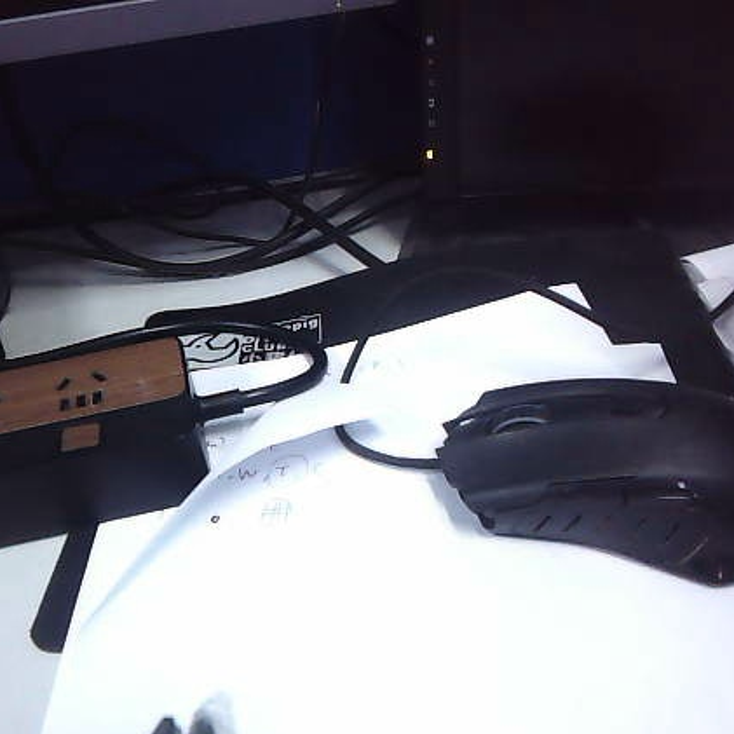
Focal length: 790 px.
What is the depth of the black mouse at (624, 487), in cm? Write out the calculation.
True span ≈ 5.9 cm
Edges: (609, 552), (650, 381)
Span in pixels = √((650 − 609)² + (552 − 381)²) = 176 px
Distance from the camera = focal length × true span / span in pixels = 790 × 5.9 / 176 = 26.5 cm
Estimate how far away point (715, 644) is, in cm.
22.3
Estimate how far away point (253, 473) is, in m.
0.301
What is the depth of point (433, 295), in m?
0.376
